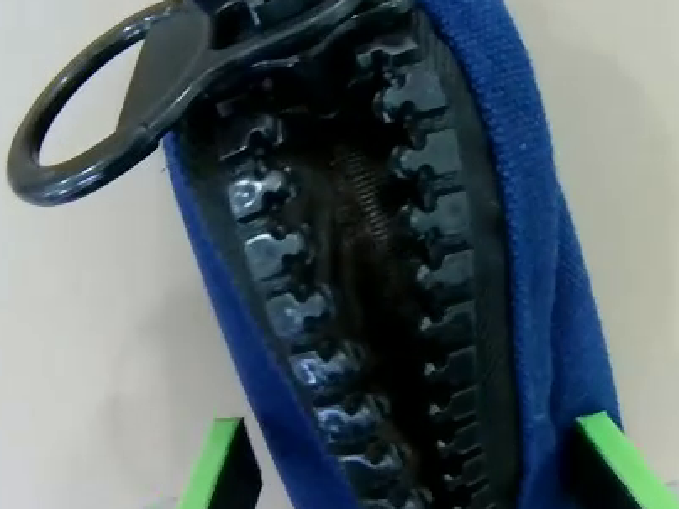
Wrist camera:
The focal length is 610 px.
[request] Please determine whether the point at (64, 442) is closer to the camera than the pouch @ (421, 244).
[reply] no
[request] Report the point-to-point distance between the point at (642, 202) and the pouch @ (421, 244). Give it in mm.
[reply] 124
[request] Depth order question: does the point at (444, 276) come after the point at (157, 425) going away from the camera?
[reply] no
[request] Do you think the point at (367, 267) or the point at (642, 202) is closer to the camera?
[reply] point at (367, 267)
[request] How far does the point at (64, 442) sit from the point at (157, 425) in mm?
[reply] 37
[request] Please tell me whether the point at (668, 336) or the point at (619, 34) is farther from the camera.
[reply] point at (668, 336)
